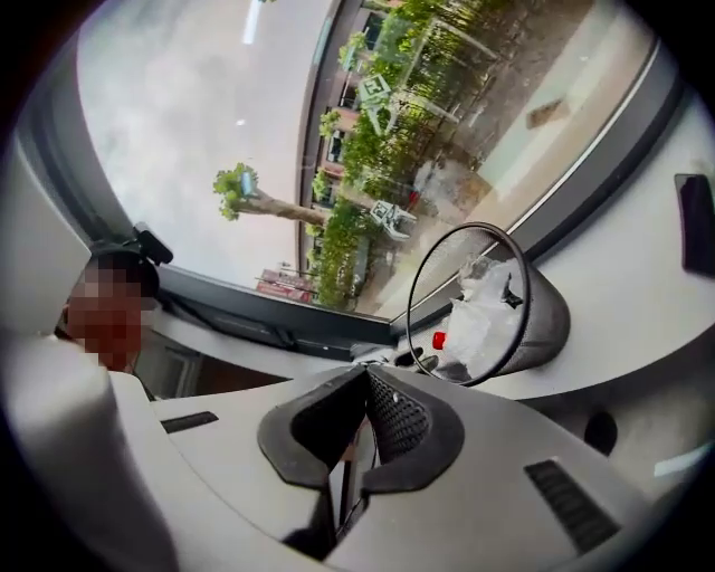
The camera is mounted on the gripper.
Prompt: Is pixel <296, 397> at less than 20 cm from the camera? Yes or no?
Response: yes

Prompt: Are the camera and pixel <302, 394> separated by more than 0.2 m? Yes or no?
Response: no

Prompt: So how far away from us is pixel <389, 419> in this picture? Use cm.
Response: 7.7 cm

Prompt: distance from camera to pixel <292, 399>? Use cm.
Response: 6.6 cm

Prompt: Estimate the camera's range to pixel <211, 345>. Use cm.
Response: 107.1 cm

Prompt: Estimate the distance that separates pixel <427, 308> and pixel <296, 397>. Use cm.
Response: 53.7 cm

